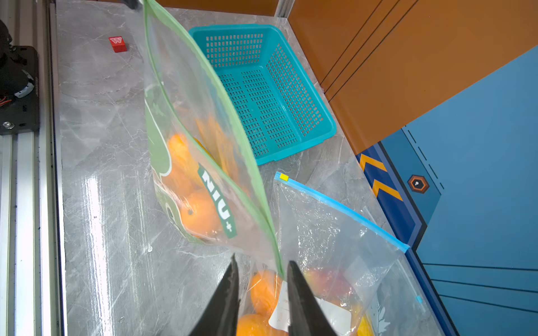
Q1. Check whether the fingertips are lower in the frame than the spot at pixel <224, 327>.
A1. No.

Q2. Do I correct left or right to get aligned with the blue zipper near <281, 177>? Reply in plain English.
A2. For alignment with the blue zipper near <281, 177>, the direction of travel is right.

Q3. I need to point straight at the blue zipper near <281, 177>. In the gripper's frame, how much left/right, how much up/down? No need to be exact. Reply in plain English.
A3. Aligning the claw with the blue zipper near <281, 177> in the end effector's frame takes 3 cm to the right and 7 cm down.

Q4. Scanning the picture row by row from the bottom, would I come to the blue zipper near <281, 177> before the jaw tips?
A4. No.

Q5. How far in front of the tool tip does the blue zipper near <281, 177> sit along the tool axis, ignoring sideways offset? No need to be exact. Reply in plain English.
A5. In the pointing direction, the distance still to close between the jaws and the blue zipper near <281, 177> is 21 cm.

